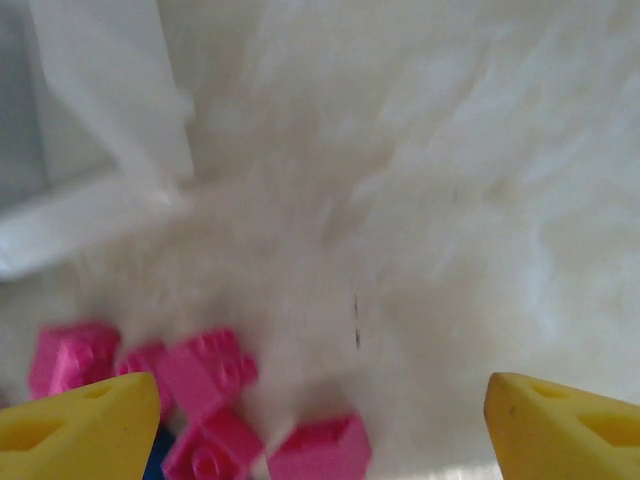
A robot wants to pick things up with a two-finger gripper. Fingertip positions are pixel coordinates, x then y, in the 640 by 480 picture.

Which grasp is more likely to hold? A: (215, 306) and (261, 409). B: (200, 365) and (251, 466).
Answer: A

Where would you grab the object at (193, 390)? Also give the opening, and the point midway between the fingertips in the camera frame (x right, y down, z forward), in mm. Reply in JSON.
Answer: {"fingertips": [[181, 314], [269, 418]], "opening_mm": 65, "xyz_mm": [-45, 56, 183]}

